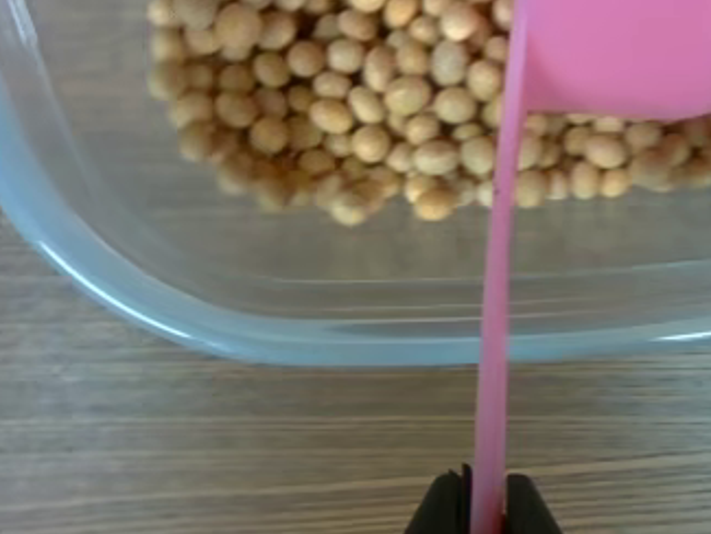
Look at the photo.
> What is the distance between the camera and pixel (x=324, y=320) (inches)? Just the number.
4.3
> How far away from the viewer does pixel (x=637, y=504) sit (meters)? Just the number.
0.223
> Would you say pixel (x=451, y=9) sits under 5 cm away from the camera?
No.
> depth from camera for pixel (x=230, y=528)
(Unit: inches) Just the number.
9.4
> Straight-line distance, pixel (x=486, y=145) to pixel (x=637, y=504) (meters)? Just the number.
0.159
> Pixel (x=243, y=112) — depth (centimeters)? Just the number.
12.6
